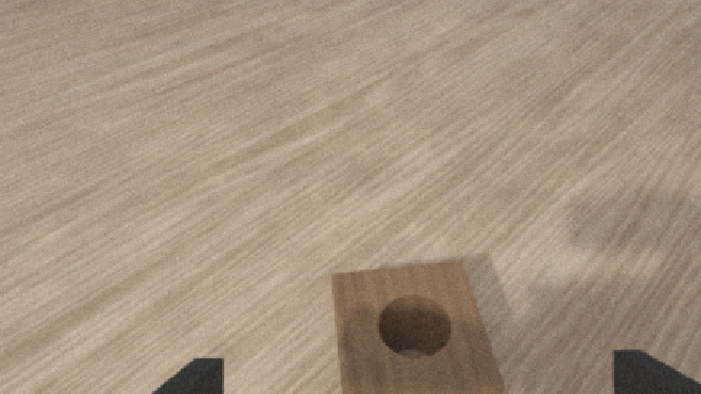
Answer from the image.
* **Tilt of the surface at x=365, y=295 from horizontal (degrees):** 0°
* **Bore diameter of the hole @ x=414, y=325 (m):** 0.033 meters
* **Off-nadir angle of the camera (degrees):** 48°
